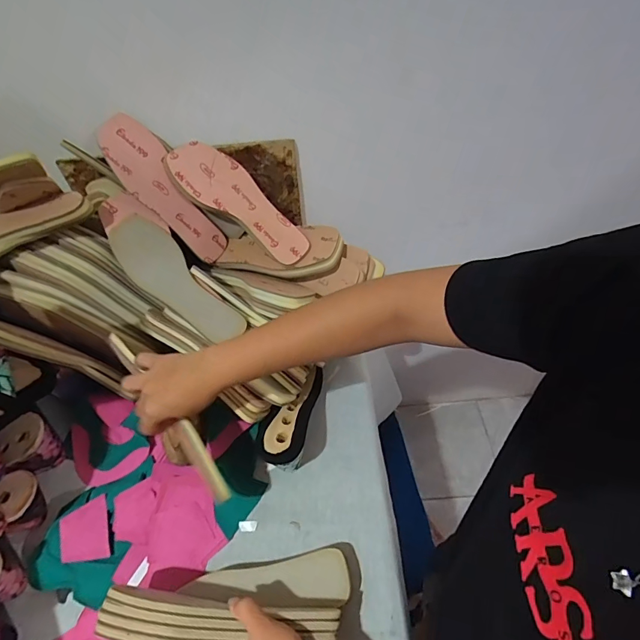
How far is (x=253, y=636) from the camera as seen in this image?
37.4 centimetres

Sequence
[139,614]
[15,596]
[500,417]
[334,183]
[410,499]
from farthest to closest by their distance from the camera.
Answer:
[500,417] → [410,499] → [334,183] → [15,596] → [139,614]

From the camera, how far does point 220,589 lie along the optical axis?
1.507ft

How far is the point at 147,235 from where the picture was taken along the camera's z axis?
0.58 m

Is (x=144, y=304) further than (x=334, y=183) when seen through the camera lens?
No

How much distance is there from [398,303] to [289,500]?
0.34 meters

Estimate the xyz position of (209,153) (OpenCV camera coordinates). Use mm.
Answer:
(-162, -243, 595)

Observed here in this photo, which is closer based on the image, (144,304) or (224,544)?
(224,544)

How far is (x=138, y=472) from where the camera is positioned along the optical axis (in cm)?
57.6

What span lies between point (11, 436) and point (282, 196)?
53.2 centimetres

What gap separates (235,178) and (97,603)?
580 mm

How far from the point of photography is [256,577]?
1.525ft

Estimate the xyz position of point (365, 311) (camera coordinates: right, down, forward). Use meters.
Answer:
(0.043, -0.008, 0.376)

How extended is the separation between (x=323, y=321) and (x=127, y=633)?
0.34m

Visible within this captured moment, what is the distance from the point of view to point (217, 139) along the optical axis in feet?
2.09

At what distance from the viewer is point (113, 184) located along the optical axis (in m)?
0.61

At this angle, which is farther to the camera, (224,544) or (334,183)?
(334,183)

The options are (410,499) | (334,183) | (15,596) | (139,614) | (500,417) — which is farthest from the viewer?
(500,417)

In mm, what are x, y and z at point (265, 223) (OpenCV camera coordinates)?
(-82, -144, 607)

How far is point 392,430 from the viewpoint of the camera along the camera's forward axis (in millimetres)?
1247

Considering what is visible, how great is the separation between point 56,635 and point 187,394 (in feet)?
1.14

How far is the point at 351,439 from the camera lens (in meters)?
0.60

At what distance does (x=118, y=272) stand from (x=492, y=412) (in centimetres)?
123.3
